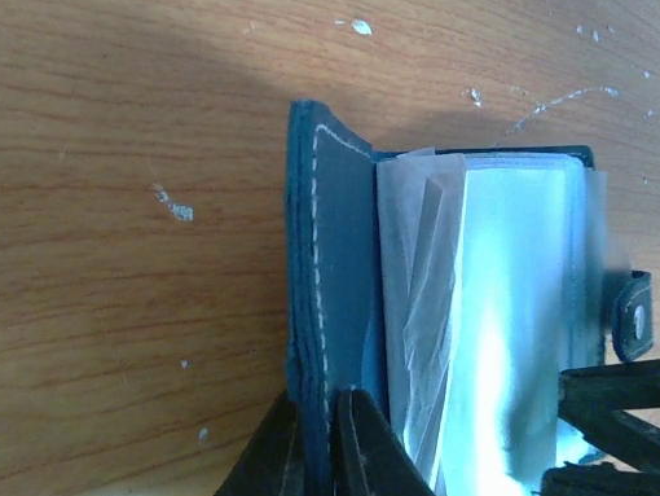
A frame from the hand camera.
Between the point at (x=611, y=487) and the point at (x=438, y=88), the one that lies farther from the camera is the point at (x=438, y=88).
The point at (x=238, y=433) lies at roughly 0.119m from the camera.
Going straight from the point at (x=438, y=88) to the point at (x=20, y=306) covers 0.127m.
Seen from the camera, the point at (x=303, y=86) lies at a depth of 0.128m.
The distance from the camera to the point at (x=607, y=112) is 0.216m.
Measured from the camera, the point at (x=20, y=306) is 0.093m away.
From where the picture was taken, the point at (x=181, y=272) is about 0.111m away.
